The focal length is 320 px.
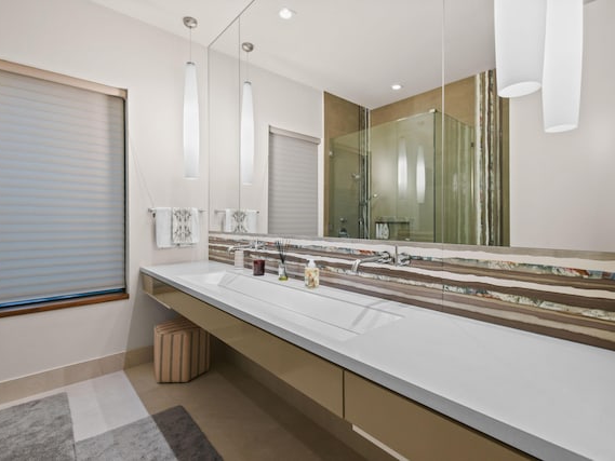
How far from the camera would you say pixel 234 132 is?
8.04ft

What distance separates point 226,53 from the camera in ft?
8.08

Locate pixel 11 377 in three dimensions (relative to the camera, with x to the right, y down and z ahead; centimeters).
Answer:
(-175, 87, 195)

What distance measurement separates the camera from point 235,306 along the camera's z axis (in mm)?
1270

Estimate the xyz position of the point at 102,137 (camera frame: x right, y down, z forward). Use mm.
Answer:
(-1402, -635, 2237)

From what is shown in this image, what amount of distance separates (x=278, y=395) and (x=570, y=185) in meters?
1.89

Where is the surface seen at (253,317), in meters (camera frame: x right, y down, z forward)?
(-0.19, 0.31, 1.16)

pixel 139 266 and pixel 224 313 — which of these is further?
pixel 139 266

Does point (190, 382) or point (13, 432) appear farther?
point (190, 382)

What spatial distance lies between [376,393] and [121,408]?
182 cm

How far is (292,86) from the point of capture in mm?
2012

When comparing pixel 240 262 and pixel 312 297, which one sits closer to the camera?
pixel 312 297

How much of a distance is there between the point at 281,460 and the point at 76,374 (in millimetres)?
1538

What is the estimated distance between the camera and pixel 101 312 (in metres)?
2.24

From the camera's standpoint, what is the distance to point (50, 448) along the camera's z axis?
157 cm

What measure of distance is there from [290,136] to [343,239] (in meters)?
0.81

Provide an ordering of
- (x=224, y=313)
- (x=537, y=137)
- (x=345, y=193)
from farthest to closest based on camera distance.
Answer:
(x=345, y=193), (x=224, y=313), (x=537, y=137)

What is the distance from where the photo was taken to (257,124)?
2.24 m

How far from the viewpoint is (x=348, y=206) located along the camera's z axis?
1.63m

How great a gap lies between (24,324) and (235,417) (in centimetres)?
139

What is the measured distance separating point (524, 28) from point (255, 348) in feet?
4.23

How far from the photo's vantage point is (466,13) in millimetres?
1194

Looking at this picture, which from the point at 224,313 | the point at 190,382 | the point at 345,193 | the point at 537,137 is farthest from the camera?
the point at 190,382
